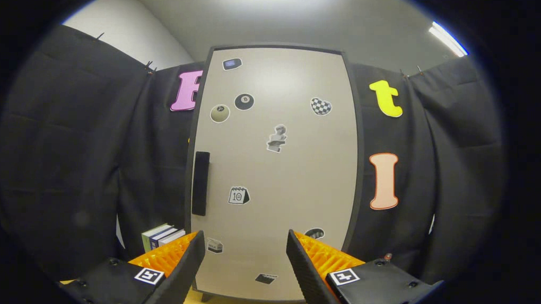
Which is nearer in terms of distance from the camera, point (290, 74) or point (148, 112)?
point (290, 74)

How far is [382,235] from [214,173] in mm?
856

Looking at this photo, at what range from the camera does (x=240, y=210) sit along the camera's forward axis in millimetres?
336

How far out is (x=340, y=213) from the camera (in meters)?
0.33

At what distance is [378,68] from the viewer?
0.78m

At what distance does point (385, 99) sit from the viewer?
73.1cm

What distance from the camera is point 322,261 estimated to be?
0.288 ft

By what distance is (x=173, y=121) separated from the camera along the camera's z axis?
0.85 metres

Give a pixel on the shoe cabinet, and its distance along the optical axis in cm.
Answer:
(278, 179), 34.2 cm

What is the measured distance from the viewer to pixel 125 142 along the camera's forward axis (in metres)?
0.82

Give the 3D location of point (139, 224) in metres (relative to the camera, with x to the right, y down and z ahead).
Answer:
(-0.749, 0.470, 0.706)

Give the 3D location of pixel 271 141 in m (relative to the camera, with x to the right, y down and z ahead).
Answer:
(0.003, -0.025, 0.351)

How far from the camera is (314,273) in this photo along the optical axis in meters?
0.07

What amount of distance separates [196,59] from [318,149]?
347.6cm

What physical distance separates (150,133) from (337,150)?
0.99 m

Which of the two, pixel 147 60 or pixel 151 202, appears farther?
pixel 147 60

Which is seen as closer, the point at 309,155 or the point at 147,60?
the point at 309,155

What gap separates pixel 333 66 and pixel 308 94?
0.13m
